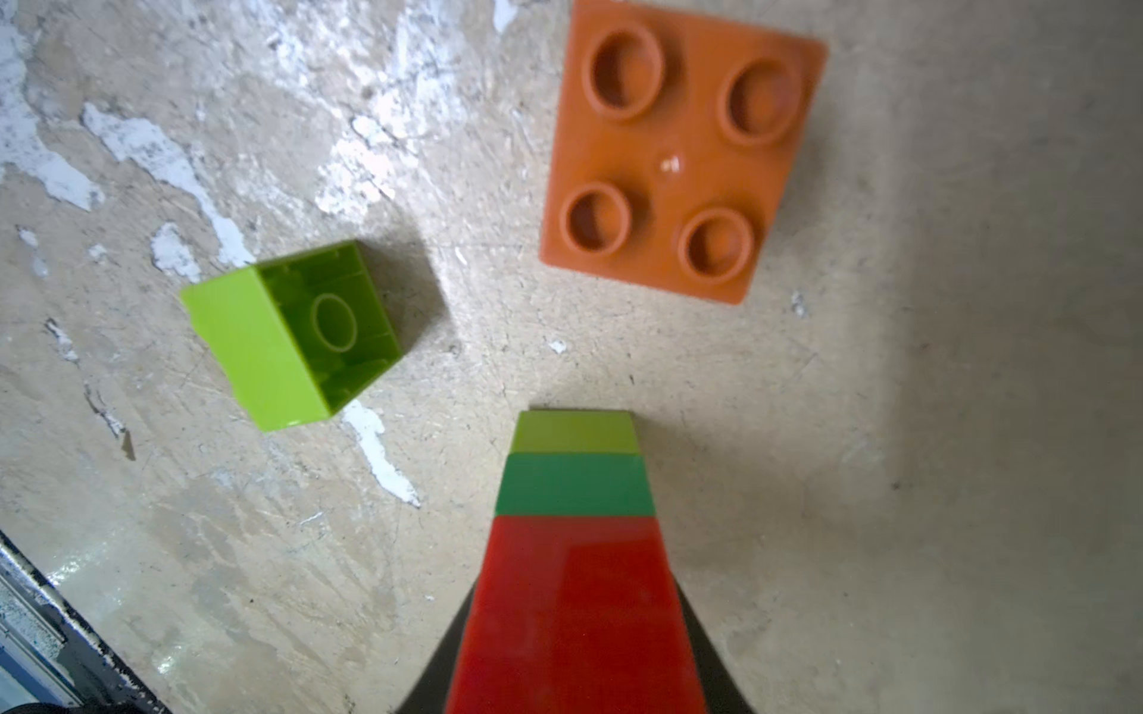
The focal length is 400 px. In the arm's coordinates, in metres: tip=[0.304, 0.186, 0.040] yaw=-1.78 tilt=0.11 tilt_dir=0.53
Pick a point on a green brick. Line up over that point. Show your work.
Green brick: at (549, 484)
Spot straight below the gripper: (579, 489)
Gap right in the image ≈ -0.005 m
Gap up in the image ≈ 0.028 m
Image right, in the arm's axes = (cos(yaw), sin(yaw)) = (cos(-1.78), sin(-1.78)) = (-0.208, -0.978)
Image up, in the arm's axes = (-sin(yaw), cos(yaw)) = (0.978, -0.208)
Move = gap right × image right + gap up × image up = -0.005 × (-0.208, -0.978) + 0.028 × (0.978, -0.208) = (0.028, -0.001) m
New position = tip + move = (0.304, 0.186) + (0.028, -0.001) = (0.332, 0.185) m
Distance to move = √(0.028² + (-0.001)²) = 0.028 m
Already lined up (within 0.02 m)? 0.028 ≥ 0.02, so no
